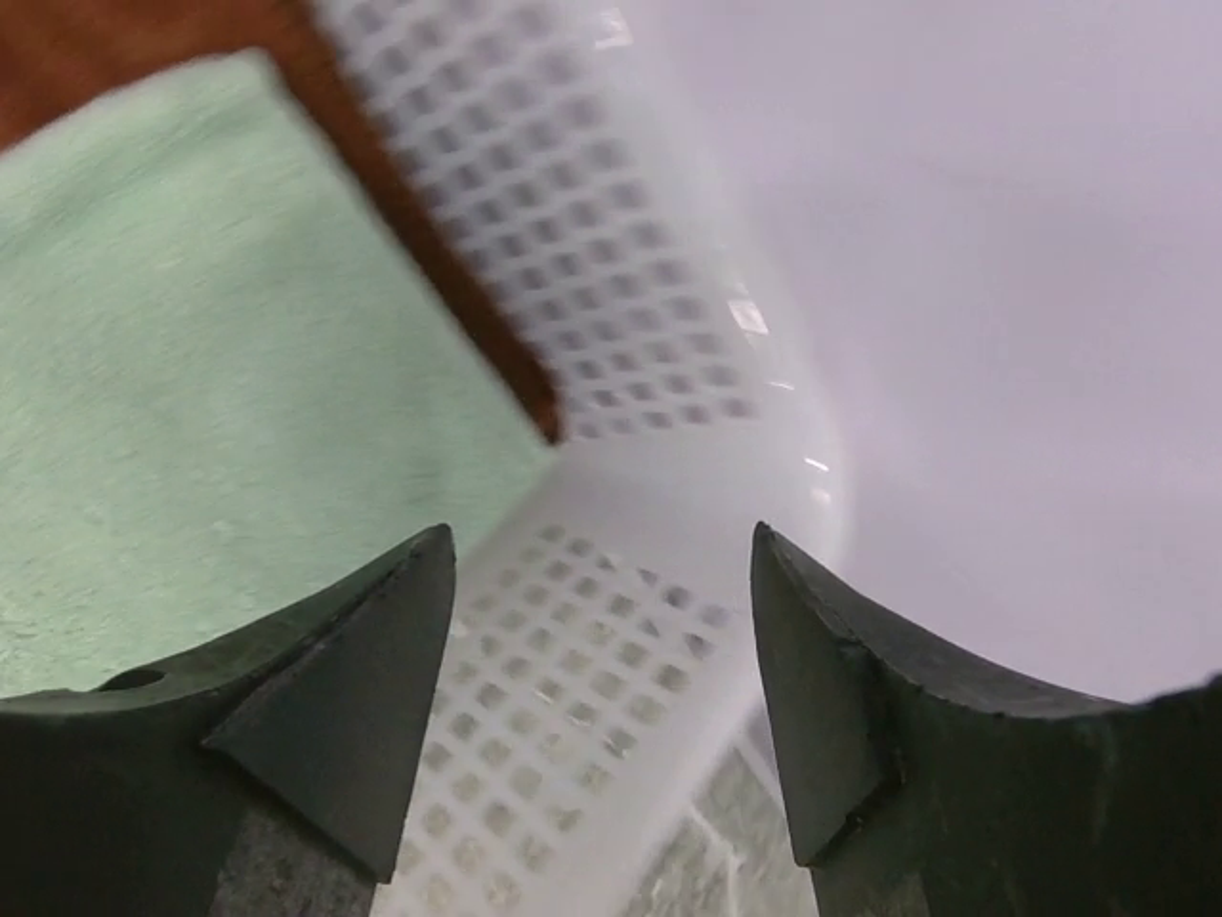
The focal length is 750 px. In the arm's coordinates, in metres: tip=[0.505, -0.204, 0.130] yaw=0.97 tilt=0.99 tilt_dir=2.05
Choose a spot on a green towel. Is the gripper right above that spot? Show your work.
Green towel: at (243, 396)
Going straight down, the gripper lands at: (459, 512)
Offset right in the picture ≈ -0.053 m
Offset up in the picture ≈ 0.031 m
Picture right, in the arm's axes = (cos(yaw), sin(yaw)) = (cos(0.97), sin(0.97)) = (0.565, 0.825)
Picture up, in the arm's axes = (-sin(yaw), cos(yaw)) = (-0.825, 0.565)
Move = offset right · picture right + offset up · picture up = -0.053 · (0.565, 0.825) + 0.031 · (-0.825, 0.565) = (-0.056, -0.026) m
Target = tip + move = (0.505, -0.204) + (-0.056, -0.026) = (0.449, -0.230) m
Distance to move = √((-0.056)² + (-0.026)²) = 0.062 m
Lined up (within 0.02 m)? 0.062 ≥ 0.02, so no
